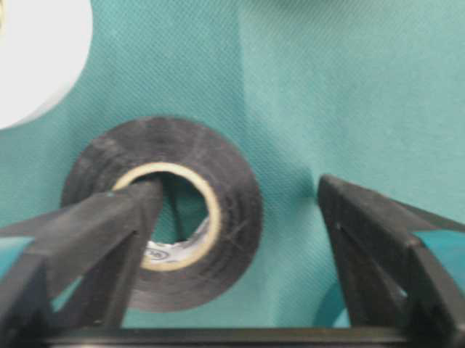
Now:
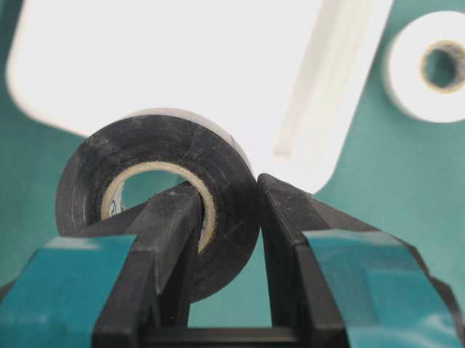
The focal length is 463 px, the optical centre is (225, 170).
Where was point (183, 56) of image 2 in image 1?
out of view
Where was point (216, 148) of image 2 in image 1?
moved
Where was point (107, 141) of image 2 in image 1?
moved
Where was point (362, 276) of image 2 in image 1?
on the gripper
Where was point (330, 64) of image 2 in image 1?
out of view
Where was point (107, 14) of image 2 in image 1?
out of view
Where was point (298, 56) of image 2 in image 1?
out of view
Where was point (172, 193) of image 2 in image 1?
on the gripper
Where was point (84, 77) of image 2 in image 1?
out of view
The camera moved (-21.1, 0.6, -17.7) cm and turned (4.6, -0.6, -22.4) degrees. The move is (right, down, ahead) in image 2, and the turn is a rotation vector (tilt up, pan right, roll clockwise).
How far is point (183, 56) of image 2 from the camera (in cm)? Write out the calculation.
Same point in image 1: out of view, so can't triangulate
Estimated depth ≈ 33.4 cm
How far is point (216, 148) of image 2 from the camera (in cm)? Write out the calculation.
Same point in image 1: it moved, so can't triangulate
Estimated depth ≈ 14.0 cm
